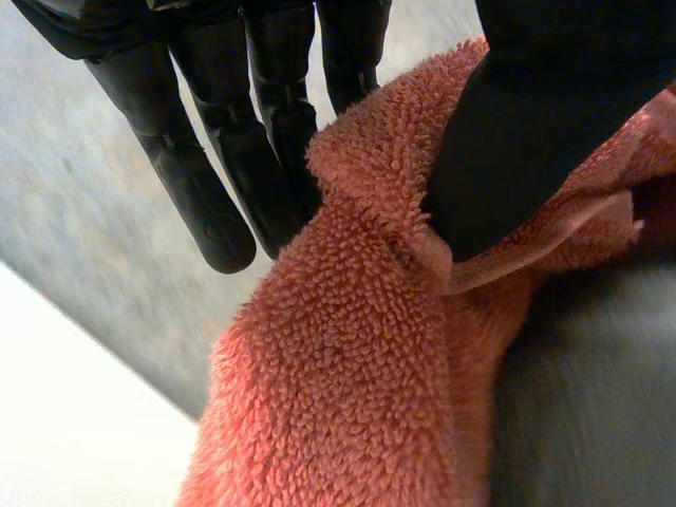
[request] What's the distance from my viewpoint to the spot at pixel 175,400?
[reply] 48.8cm
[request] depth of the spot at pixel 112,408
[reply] 45.8cm
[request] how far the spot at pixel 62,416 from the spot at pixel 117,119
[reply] 33.1cm
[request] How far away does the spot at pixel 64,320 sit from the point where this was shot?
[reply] 46.0cm
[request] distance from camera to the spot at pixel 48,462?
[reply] 44.5cm
